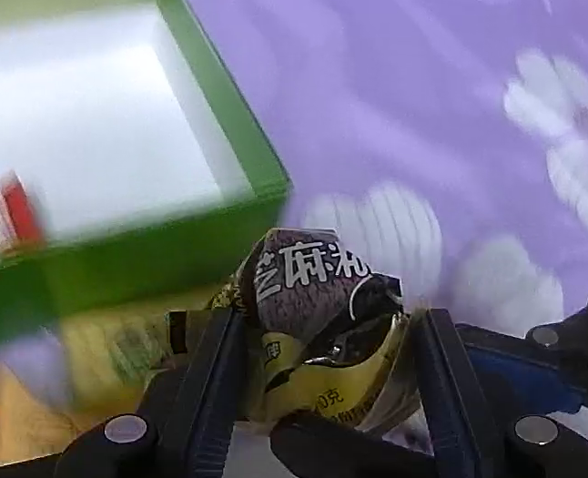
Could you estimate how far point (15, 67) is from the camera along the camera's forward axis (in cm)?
32.6

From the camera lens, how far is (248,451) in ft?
0.753

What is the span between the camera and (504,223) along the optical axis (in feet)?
1.124

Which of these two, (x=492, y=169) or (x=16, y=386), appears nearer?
(x=16, y=386)

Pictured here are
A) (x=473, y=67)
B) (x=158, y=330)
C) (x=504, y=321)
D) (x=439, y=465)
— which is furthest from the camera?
(x=473, y=67)

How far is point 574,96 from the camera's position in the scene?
1.545 ft

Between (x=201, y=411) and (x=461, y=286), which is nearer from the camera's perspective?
(x=201, y=411)

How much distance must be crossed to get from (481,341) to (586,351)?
2.8 cm

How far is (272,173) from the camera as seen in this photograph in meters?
0.240

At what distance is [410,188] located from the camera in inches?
13.49

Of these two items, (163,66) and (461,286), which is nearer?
(461,286)

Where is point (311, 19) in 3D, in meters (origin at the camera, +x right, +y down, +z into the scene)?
(0.013, -0.175, 0.426)

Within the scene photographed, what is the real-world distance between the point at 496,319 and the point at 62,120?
27.9 centimetres

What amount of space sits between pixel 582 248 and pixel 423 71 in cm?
18.3

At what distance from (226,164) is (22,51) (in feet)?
0.540

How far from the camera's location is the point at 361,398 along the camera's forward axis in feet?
0.399

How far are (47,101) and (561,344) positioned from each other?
316 mm

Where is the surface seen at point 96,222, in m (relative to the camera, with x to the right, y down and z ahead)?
(-0.104, -0.007, 0.283)

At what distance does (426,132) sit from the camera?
0.376m

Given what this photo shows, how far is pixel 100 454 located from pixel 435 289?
24.7cm

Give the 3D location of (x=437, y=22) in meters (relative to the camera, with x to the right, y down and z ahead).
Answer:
(0.129, -0.195, 0.468)

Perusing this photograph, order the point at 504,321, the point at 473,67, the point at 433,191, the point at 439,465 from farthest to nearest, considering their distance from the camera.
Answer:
the point at 473,67 → the point at 433,191 → the point at 504,321 → the point at 439,465

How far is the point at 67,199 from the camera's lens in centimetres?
28.7
